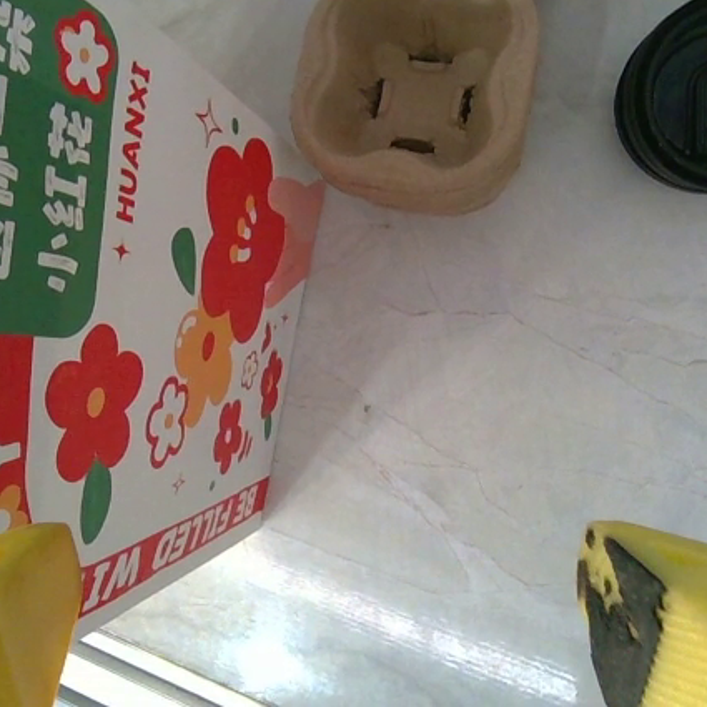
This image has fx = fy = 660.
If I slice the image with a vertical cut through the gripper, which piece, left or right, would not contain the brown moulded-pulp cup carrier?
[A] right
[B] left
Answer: B
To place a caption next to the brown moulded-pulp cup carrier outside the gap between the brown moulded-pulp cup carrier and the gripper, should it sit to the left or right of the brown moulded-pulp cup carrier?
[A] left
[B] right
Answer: B
